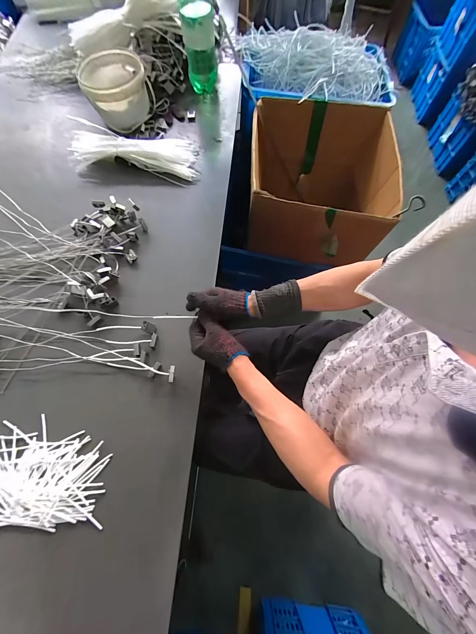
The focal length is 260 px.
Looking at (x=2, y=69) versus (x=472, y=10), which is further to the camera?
(x=472, y=10)

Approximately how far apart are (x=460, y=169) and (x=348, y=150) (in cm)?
136.9

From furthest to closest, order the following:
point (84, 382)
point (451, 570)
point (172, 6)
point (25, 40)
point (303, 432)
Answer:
point (25, 40) → point (172, 6) → point (84, 382) → point (303, 432) → point (451, 570)

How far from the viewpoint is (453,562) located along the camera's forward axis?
185 mm

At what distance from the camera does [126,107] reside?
883 millimetres

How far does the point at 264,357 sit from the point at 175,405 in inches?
9.61

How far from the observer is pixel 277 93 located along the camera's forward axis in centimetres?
101.5

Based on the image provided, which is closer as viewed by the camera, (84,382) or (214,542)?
(84,382)

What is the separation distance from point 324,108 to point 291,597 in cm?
202.6

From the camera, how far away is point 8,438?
595mm

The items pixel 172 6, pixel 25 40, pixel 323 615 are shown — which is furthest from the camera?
pixel 25 40

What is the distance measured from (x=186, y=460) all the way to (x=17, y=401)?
0.435 m

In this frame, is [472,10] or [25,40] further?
[472,10]

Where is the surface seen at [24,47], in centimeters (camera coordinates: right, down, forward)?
(-97.3, -122.7, 118.1)

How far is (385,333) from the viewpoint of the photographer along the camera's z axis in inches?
14.09

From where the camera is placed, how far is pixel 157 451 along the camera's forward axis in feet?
1.975

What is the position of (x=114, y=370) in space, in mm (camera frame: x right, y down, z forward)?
(-307, 132, 644)

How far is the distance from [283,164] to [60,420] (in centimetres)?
122.5

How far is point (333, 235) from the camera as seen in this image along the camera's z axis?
34.85 inches

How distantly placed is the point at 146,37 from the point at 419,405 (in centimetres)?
144.3

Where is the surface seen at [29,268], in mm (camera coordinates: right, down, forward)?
(-599, -140, 745)

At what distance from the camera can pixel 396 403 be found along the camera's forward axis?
0.913ft

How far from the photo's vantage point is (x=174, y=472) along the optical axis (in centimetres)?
60.1
